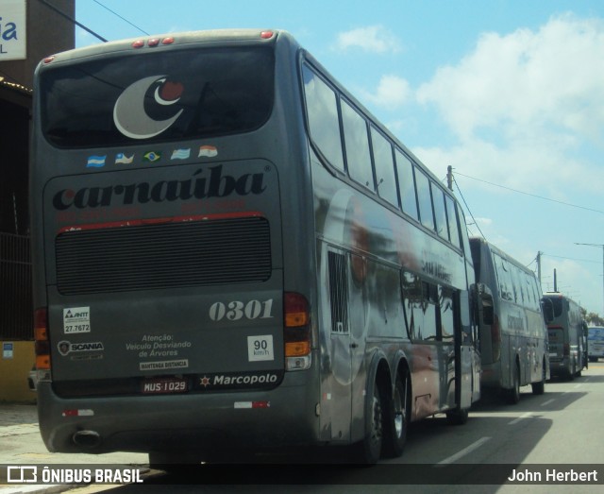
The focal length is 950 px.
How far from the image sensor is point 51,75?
9430 millimetres

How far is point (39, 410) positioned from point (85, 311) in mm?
1049

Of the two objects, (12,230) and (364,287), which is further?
(12,230)

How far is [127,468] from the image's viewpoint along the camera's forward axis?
11.0m

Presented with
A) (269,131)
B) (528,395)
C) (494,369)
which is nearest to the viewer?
(269,131)

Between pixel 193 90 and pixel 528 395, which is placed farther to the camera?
pixel 528 395

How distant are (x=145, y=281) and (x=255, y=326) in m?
1.12

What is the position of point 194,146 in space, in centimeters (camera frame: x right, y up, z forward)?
(-99, 92, 879)

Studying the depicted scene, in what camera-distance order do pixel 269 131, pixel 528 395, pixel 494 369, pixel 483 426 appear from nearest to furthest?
pixel 269 131 → pixel 483 426 → pixel 494 369 → pixel 528 395

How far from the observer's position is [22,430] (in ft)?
47.2

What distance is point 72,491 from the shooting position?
9.87 metres

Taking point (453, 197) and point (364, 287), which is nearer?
point (364, 287)

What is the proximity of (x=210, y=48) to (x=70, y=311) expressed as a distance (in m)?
2.80

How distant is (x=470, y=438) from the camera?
14336mm

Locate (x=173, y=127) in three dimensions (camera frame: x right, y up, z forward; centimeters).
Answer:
(-120, 112, 889)

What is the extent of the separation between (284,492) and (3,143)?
643 inches

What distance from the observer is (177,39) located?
903 centimetres

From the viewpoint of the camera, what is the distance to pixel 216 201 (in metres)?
8.64

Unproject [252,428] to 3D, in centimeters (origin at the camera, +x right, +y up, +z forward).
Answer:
(-44, -160, 841)

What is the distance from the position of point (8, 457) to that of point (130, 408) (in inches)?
145

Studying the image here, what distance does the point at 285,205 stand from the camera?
8531 mm

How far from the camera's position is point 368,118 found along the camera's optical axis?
11758mm

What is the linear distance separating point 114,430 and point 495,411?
43.9ft
